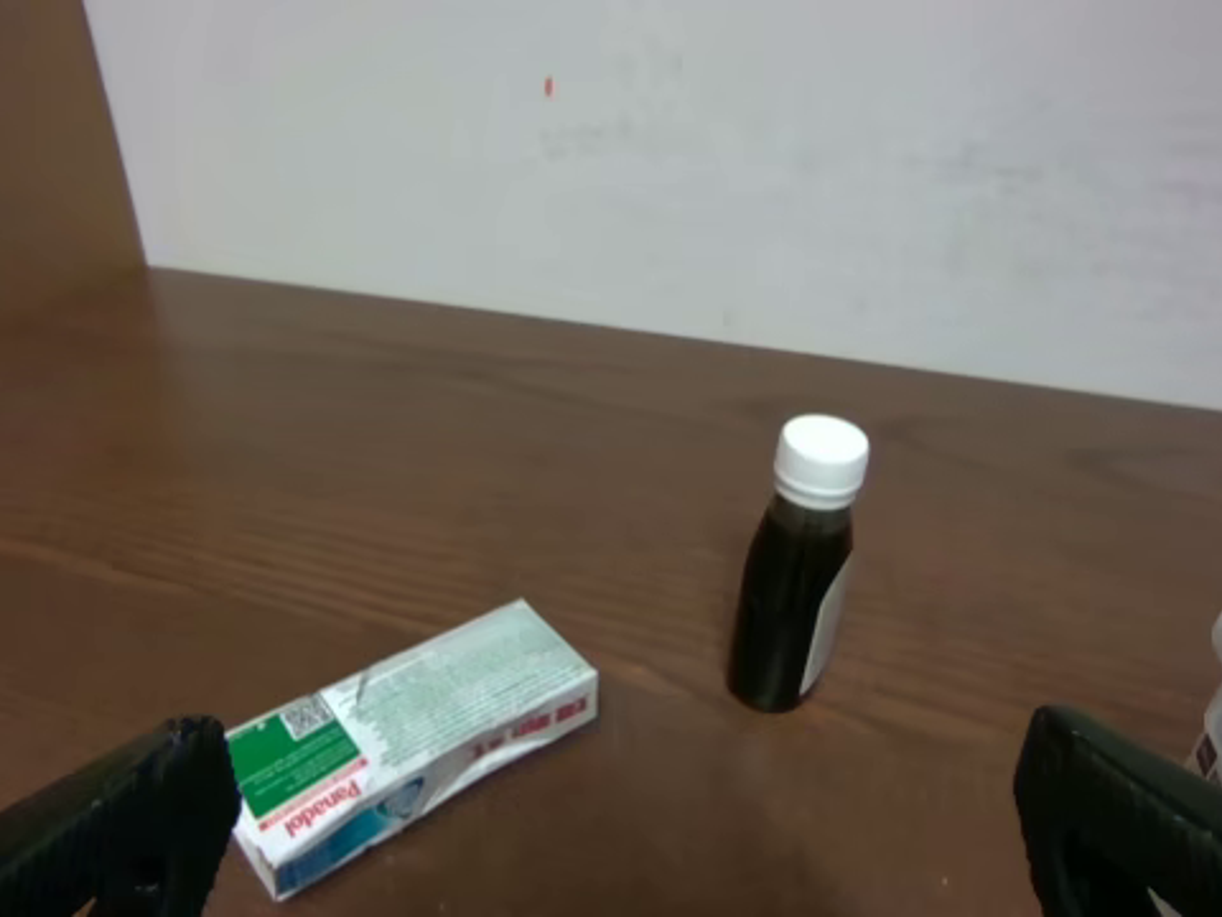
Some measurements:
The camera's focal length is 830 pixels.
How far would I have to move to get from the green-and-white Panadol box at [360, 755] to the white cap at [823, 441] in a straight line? 178 millimetres
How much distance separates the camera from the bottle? 287 millimetres
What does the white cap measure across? 29 millimetres
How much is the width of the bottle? 34 millimetres
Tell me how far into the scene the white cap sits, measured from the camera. 272 millimetres
